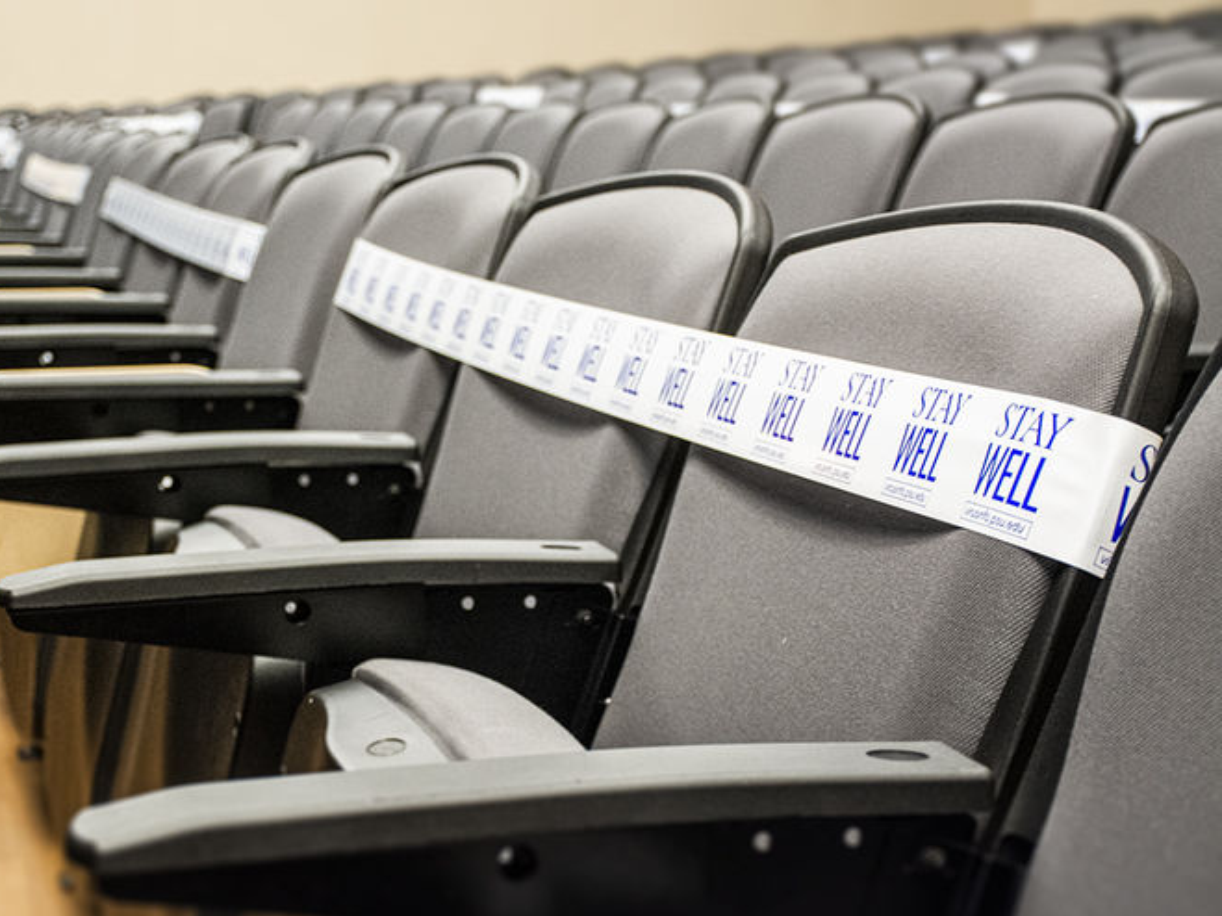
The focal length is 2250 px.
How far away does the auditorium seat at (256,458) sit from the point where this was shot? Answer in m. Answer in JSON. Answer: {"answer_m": 1.87}
